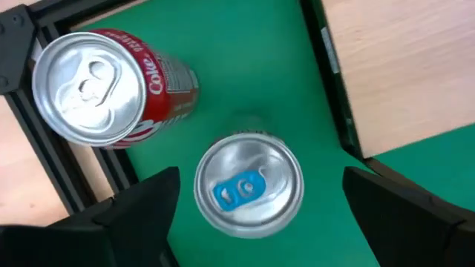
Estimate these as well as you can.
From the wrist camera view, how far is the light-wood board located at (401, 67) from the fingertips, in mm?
Roughly 150 mm.
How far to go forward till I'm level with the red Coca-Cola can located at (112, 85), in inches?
Roughly 0.3 in.
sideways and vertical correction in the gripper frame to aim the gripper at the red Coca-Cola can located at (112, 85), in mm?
65 mm left and 41 mm up.
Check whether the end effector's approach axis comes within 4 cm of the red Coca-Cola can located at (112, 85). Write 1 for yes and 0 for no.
0
